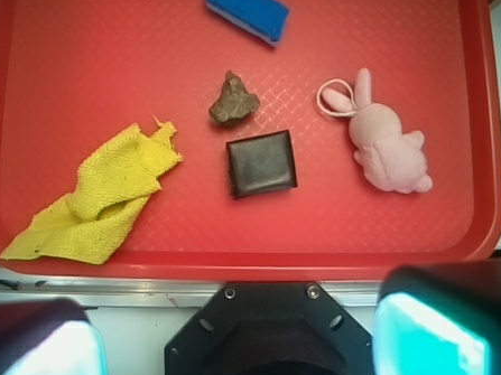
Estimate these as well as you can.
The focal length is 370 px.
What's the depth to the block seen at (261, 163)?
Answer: 0.269 meters
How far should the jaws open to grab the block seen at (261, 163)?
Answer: 0.048 meters
